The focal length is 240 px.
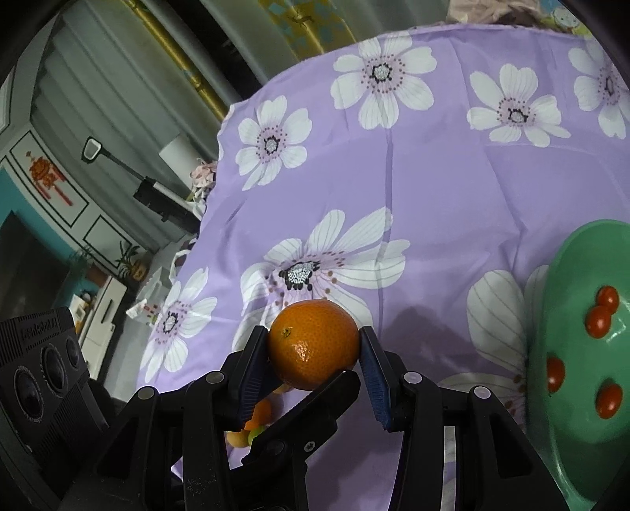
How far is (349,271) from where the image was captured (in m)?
0.243

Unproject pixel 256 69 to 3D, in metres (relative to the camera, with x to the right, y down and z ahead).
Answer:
(-0.225, -0.784, 0.690)

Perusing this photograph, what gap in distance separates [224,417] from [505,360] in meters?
0.176

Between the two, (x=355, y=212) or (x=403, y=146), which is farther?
(x=403, y=146)

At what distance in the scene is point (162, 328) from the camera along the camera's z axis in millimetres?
404

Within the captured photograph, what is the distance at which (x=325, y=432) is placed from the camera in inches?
3.07

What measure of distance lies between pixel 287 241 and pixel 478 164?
0.312 m

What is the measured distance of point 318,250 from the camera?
318mm

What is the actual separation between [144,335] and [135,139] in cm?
130.5

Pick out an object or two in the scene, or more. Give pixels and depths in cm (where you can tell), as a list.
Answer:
- green bowl [583,353]
- orange [315,342]: 9.9 cm
- purple flowered cloth [414,176]: 31.6 cm

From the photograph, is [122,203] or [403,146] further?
[122,203]

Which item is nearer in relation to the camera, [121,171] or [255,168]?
[255,168]

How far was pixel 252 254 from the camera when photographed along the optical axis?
0.388 metres

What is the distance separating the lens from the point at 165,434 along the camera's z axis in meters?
0.056

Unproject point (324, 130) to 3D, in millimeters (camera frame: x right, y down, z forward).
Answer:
(23, -312, 478)

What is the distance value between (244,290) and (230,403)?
0.263 m

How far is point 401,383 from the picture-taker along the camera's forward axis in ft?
0.244

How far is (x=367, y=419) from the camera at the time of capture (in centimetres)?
17.2
